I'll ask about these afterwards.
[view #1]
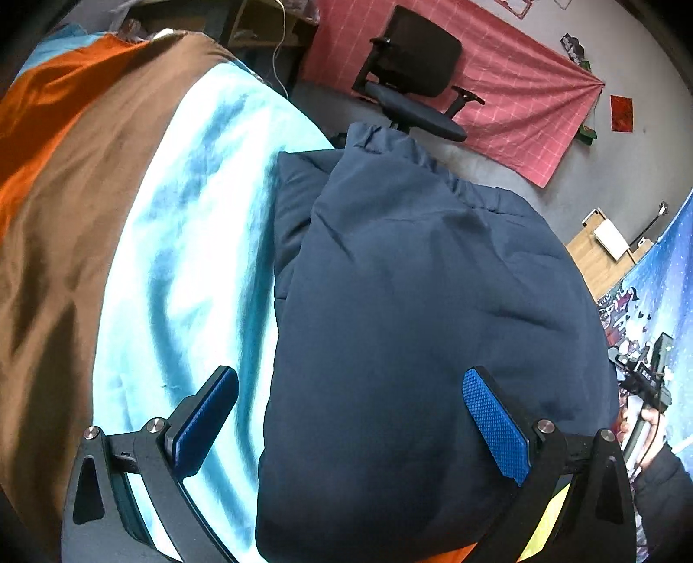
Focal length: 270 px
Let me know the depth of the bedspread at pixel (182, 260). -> 0.170 metres from the camera.
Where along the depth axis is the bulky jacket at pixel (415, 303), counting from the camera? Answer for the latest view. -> I'd estimate 0.150 metres.
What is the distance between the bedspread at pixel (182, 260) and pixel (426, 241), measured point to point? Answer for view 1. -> Looks like 0.175 metres.
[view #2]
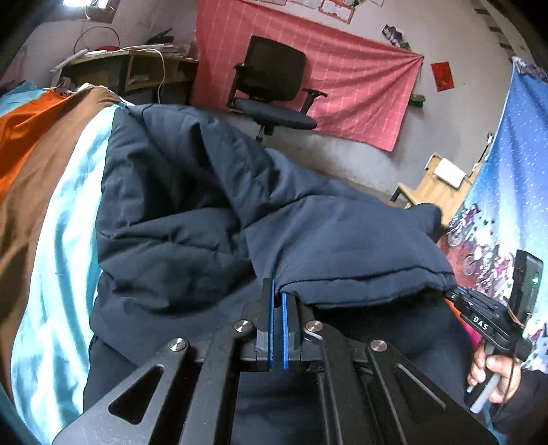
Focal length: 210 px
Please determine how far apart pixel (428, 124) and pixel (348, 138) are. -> Estimated: 0.996 metres.
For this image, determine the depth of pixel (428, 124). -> 1.567 metres.
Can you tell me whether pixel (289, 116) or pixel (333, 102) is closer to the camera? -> Looks like pixel (289, 116).
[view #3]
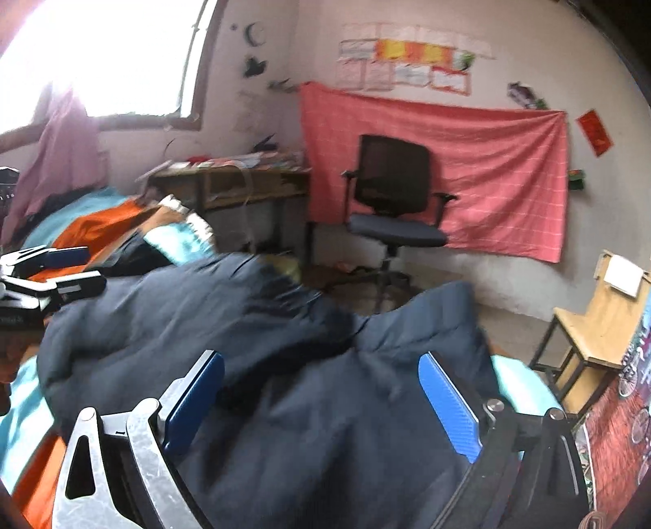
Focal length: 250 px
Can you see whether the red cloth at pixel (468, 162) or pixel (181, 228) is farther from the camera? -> the red cloth at pixel (468, 162)
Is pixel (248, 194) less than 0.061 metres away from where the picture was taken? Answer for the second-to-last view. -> No.
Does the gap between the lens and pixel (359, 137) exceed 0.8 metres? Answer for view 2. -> Yes.
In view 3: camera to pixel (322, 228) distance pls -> That's 1.850 metres.
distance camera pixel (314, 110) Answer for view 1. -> Looks like 1.382 metres.
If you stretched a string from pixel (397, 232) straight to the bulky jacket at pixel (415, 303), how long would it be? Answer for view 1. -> roughly 0.051 metres
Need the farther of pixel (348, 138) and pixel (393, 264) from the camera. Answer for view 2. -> Pixel (348, 138) is the more distant one.
